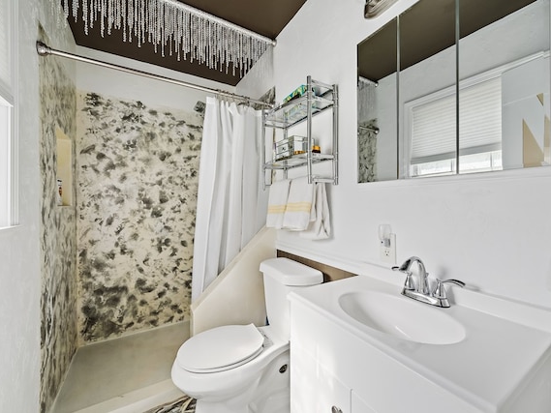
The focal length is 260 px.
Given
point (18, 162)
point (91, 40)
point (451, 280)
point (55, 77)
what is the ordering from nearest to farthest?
point (451, 280), point (18, 162), point (55, 77), point (91, 40)

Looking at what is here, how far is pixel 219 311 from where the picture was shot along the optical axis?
172 centimetres

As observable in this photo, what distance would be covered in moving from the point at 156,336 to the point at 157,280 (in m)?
0.46

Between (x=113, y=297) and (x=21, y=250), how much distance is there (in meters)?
1.32

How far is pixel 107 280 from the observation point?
222cm

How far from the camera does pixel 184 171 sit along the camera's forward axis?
8.20 ft

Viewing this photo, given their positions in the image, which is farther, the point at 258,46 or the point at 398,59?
the point at 258,46

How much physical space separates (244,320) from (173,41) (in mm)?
2107

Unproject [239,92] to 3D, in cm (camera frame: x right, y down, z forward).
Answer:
(-37, -119, 271)

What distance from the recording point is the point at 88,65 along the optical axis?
2.14 m

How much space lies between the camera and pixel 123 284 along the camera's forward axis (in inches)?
89.7

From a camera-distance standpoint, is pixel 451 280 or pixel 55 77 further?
pixel 55 77

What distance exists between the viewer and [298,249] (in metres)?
1.68

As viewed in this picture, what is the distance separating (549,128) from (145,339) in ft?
9.15

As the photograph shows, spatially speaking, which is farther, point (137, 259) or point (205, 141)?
point (137, 259)

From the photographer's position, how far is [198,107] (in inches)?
95.9

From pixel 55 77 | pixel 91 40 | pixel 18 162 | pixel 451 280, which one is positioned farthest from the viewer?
pixel 91 40

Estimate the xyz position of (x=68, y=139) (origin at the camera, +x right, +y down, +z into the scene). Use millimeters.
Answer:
(-1455, -471, 1892)

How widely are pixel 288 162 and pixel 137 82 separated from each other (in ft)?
5.18

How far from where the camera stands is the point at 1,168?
1006mm

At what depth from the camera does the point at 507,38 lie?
754 mm

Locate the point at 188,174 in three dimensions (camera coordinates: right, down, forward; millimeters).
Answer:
(-831, -307, 2521)

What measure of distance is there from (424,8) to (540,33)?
452mm
